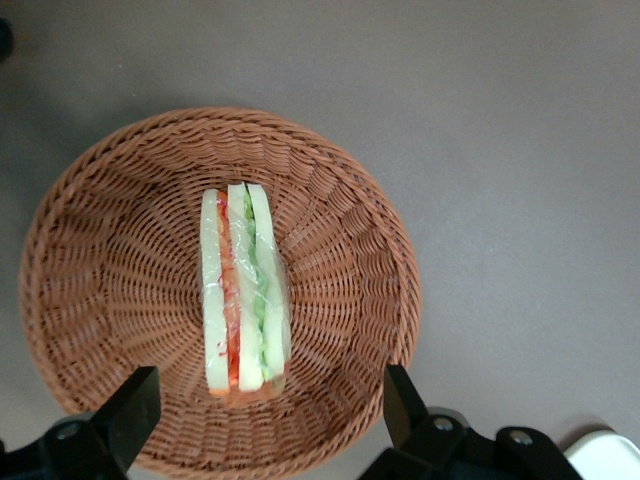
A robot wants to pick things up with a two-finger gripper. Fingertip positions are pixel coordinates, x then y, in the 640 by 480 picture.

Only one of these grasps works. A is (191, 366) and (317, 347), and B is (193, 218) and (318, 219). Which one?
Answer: A

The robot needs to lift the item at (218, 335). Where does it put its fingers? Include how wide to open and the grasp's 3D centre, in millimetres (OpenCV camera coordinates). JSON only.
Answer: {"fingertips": [[196, 328], [294, 309]], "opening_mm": 62, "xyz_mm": [-48, 46, 240]}

